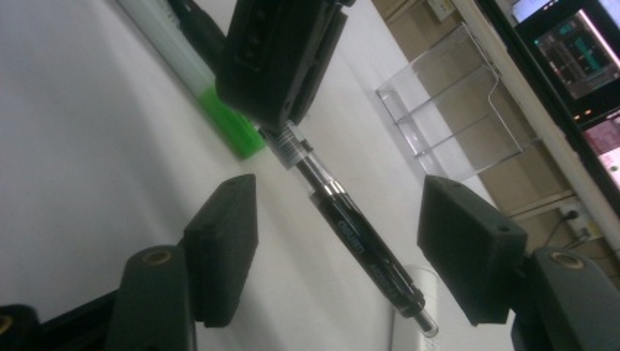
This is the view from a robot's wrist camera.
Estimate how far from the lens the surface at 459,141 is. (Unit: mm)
301 millimetres
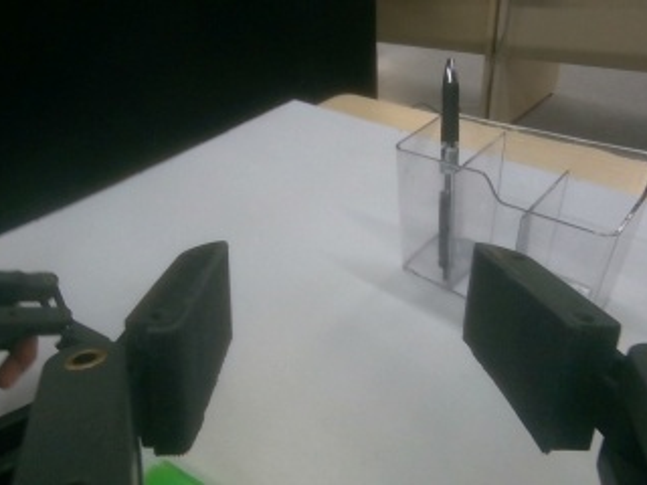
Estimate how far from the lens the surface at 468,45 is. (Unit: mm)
1711 millimetres
